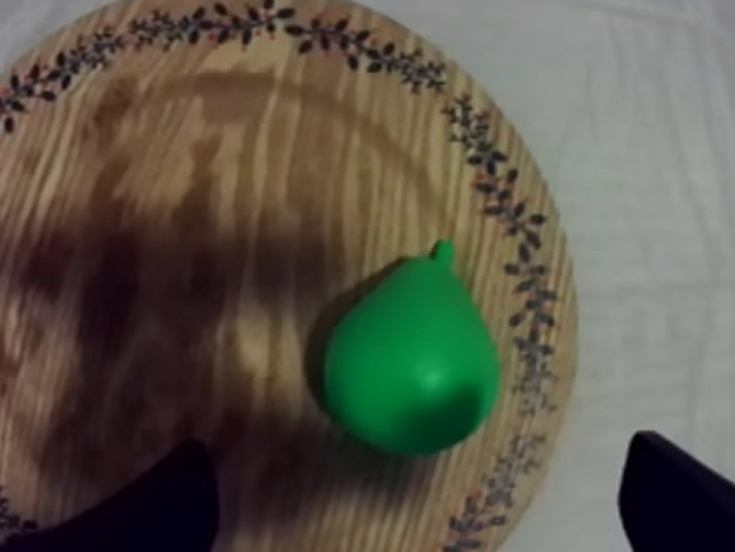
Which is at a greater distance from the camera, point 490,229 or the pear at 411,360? Point 490,229.
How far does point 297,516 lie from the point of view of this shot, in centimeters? 27.8 centimeters.
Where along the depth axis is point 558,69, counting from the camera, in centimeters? 32.2 centimeters.
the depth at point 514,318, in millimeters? 297 millimeters.
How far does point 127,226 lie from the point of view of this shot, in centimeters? 27.9 centimeters.
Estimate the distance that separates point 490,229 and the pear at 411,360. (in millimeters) 96 millimeters.
